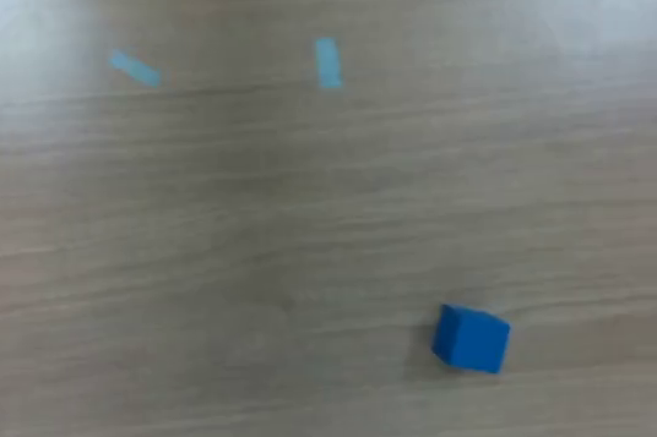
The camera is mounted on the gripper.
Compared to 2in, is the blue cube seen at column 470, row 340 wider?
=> No.
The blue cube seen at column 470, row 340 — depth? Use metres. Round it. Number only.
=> 0.36
